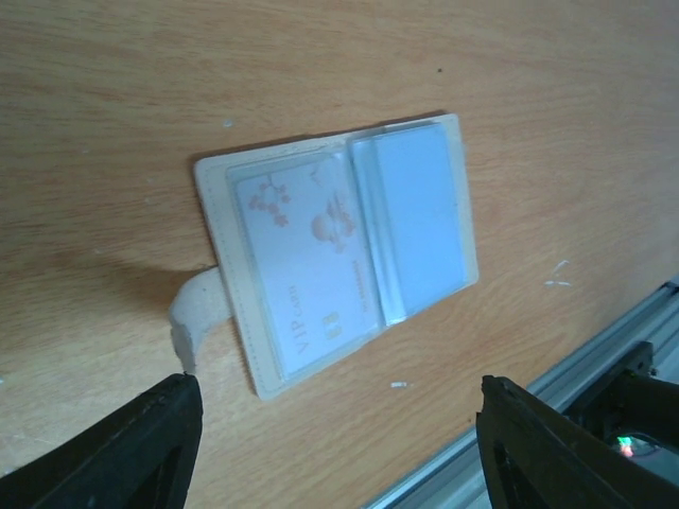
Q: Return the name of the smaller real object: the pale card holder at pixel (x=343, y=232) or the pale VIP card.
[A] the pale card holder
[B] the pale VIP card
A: [B] the pale VIP card
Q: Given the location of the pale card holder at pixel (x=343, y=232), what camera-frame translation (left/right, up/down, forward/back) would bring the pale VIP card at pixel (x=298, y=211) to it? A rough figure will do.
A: Right 2 centimetres; down 1 centimetre; forward 1 centimetre.
